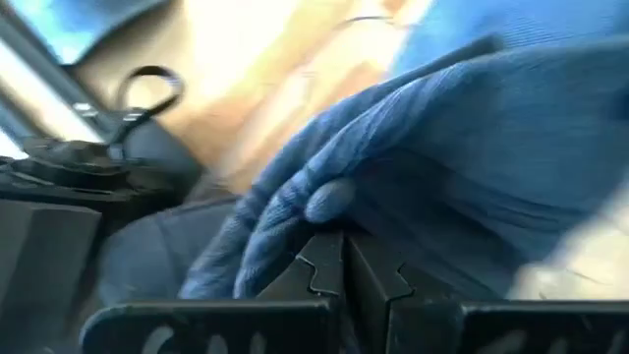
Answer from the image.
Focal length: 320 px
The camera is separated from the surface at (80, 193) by 13.5 centimetres.
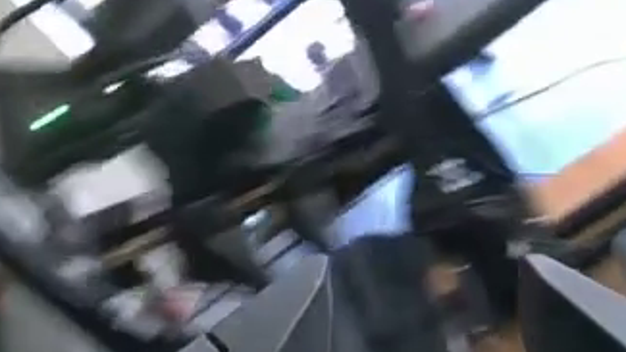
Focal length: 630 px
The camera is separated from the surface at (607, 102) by 244.0 centimetres.
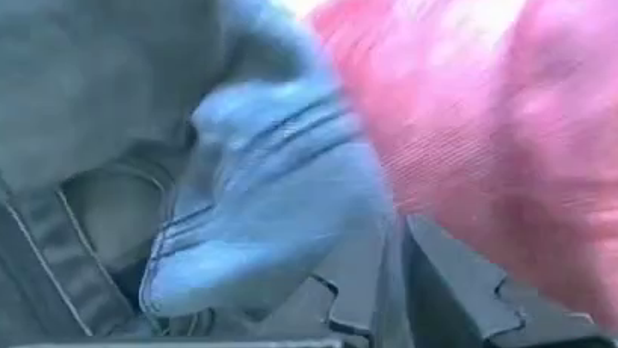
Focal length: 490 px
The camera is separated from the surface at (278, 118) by 14.5 centimetres.
